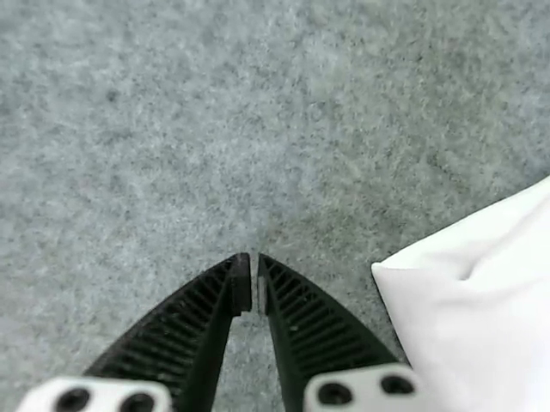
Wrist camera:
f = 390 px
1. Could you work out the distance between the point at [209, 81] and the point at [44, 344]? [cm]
10.8
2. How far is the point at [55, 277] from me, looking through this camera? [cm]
13.6
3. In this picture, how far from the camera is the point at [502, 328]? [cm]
14.2
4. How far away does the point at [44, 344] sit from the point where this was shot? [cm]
13.7
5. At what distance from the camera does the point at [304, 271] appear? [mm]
143
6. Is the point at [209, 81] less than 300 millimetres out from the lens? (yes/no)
Yes
